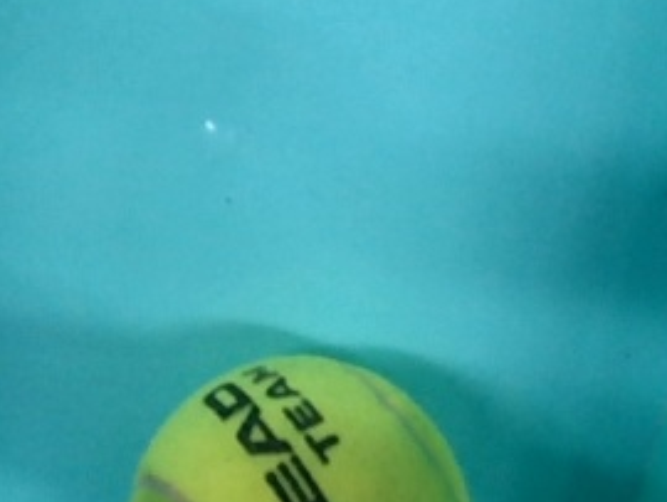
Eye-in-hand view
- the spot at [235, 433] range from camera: 0.167 m
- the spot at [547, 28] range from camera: 0.187 m
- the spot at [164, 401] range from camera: 0.215 m
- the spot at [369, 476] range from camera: 0.163 m
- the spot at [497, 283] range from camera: 0.205 m
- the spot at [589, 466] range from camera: 0.218 m
